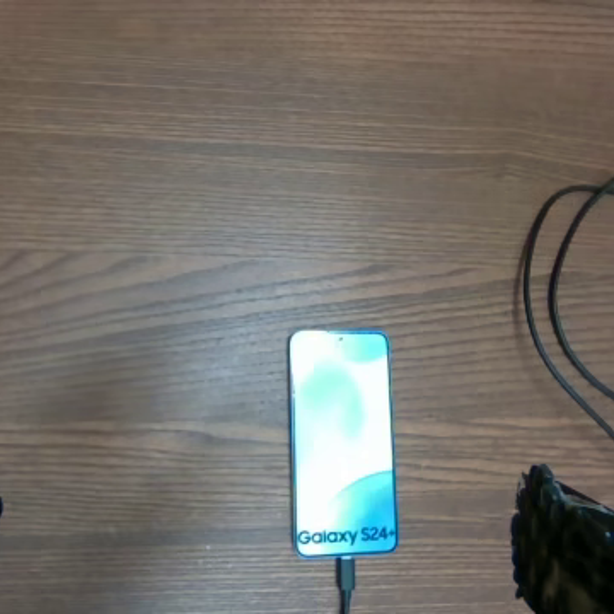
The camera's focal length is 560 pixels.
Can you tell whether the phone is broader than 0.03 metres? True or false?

True

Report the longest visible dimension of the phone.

0.158 metres

